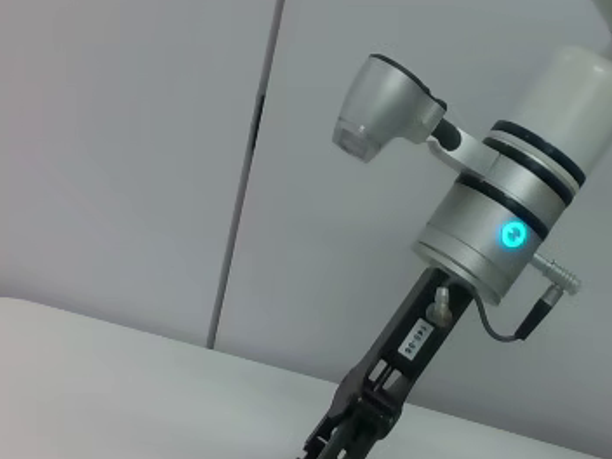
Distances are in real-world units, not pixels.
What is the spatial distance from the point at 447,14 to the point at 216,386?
30.7cm

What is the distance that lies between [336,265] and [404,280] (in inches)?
2.04

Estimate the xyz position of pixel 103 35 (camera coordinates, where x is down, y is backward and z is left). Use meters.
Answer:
(-0.144, -0.793, 0.150)

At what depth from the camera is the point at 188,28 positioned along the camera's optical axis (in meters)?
0.781

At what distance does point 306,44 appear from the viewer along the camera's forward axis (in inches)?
30.23

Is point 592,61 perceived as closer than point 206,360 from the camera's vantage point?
Yes

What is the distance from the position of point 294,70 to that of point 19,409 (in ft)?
1.013

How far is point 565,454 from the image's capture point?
2.459ft

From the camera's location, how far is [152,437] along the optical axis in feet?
2.068

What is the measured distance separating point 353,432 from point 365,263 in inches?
10.87

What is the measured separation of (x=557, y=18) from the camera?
2.407 feet

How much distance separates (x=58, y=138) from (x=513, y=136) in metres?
0.413

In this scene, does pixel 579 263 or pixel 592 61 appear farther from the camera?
pixel 579 263

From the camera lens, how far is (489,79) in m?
0.749

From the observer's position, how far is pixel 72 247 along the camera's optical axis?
2.707 feet

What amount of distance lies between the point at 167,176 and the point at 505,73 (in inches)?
10.25

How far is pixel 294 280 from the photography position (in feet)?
2.615

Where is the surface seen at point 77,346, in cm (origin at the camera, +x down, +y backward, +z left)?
(8.3, -75.4, 16.2)

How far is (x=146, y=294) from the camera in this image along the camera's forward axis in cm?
82.0

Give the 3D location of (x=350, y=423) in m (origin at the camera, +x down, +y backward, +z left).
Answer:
(0.095, -0.519, -0.022)

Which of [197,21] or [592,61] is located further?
[197,21]
